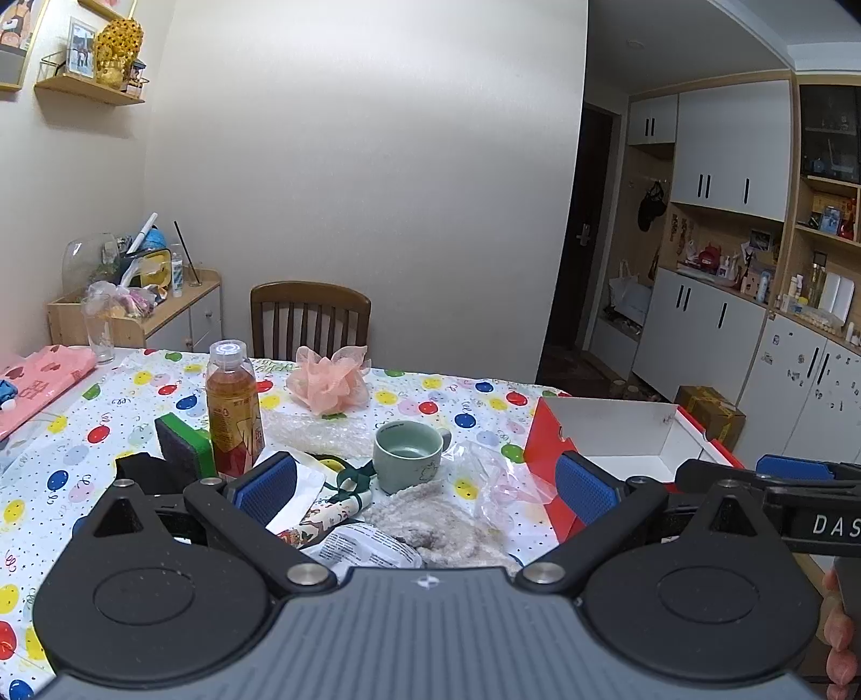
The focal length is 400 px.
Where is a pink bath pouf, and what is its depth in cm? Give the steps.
Position in the image: (329, 385)
Endpoints: (286, 382), (365, 381)
Span in pixels = sqrt((365 - 286)^2 + (382 - 381)^2) = 79 px
Actual span ≈ 13.5 cm
Distance = focal length * actual span / span in pixels = 400 * 13.5 / 79 = 68.4 cm
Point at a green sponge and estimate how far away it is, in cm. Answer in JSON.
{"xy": [181, 442], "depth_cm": 41.9}
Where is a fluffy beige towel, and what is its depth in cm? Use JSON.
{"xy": [431, 517], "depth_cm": 43.2}
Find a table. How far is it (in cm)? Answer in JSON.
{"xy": [447, 393], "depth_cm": 77.8}
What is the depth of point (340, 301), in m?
1.353
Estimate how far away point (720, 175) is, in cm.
171.4
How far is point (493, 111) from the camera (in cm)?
123.7
